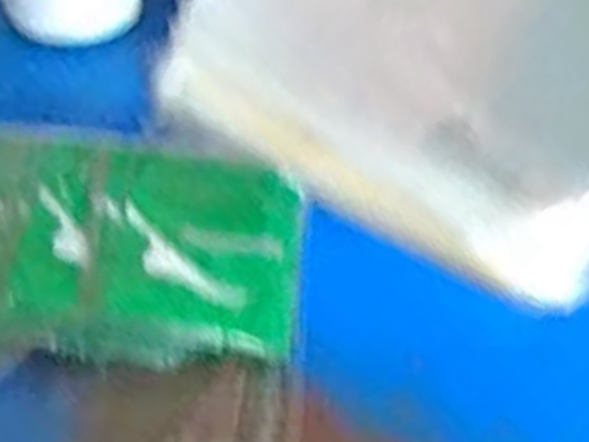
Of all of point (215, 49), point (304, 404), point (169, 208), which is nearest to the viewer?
point (304, 404)

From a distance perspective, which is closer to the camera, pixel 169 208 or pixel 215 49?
pixel 169 208

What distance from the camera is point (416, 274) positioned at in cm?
63.7

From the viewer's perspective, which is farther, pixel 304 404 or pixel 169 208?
pixel 169 208

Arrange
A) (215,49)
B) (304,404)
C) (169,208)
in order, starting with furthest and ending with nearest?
(215,49) → (169,208) → (304,404)

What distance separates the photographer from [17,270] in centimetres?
59.1

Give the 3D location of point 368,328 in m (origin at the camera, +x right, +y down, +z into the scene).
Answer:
(0.042, 0.060, 0.604)

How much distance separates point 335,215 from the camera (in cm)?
66.6

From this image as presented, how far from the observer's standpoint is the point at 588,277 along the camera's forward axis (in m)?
0.629

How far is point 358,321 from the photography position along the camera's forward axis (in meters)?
0.607

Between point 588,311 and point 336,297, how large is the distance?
0.484 feet

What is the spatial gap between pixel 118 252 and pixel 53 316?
0.171 ft

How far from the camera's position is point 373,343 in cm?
59.7

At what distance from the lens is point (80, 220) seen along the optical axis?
62.5 cm

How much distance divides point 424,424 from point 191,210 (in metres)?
0.189

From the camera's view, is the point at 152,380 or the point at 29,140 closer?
the point at 152,380

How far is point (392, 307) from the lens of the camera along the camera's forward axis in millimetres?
616

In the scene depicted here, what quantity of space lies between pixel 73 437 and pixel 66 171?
0.162m

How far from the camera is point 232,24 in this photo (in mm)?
790

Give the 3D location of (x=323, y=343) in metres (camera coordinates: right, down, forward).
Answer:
(0.016, 0.068, 0.594)

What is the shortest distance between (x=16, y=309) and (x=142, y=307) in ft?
0.213

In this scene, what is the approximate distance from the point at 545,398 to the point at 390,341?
3.60 inches

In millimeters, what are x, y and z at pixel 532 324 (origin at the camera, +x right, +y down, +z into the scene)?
(138, 60, 615)
